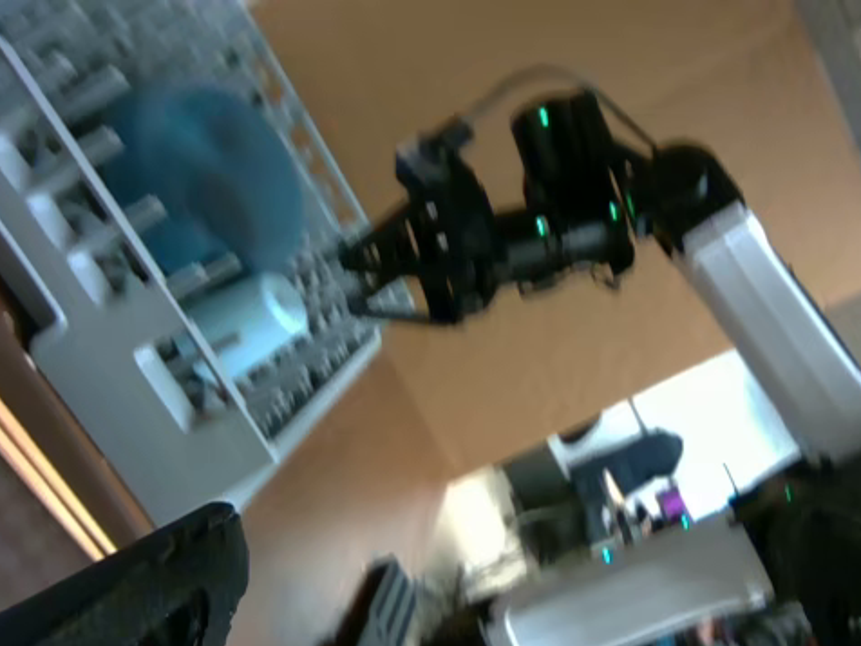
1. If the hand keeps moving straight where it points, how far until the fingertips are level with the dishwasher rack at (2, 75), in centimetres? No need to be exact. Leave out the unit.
30
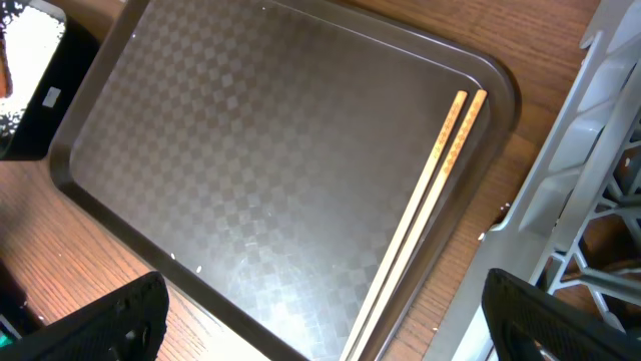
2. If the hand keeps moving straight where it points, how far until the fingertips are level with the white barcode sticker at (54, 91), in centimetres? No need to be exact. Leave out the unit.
29
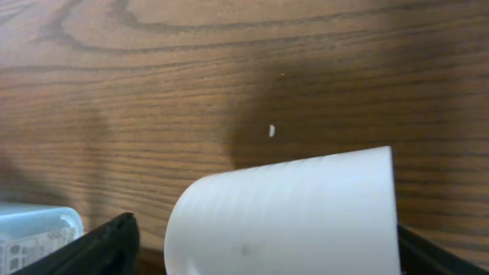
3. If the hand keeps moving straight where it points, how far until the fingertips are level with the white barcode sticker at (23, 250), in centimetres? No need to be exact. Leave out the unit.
3
